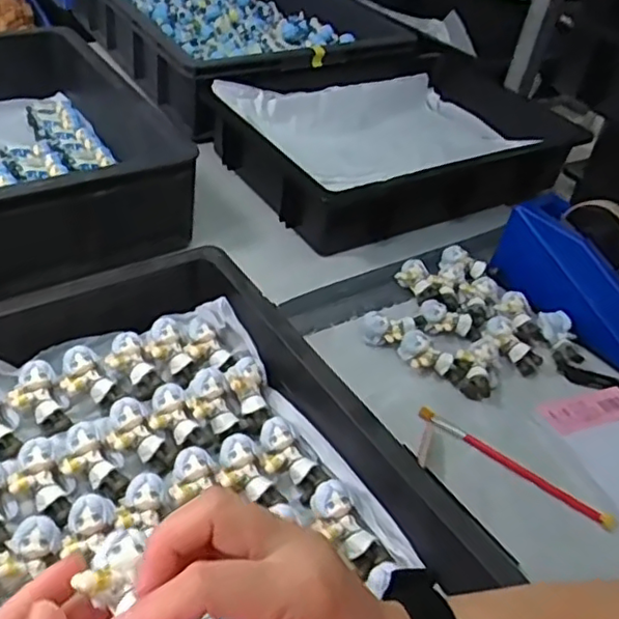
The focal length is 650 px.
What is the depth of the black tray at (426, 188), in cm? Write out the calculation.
Opposite edges: (227, 169), (579, 127)
Actual size ≈ 48.0 cm
Apparent size = √((579 − 227)² + (169 − 127)²) = 354 px
Depth = focal length × actual size / apparent size = 650 × 48.0 / 354 = 88.1 cm
